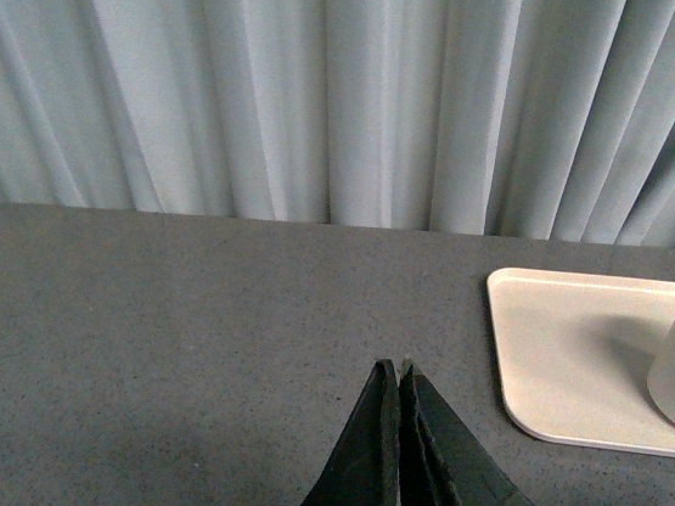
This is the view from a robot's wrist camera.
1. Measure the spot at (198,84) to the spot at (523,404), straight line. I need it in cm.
50.2
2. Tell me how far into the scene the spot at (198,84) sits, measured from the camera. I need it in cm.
59.6
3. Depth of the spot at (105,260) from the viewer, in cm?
57.8
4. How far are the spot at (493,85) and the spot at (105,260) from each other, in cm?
48.0
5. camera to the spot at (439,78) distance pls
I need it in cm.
54.9
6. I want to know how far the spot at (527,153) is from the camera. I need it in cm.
57.7
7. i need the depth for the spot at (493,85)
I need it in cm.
51.1
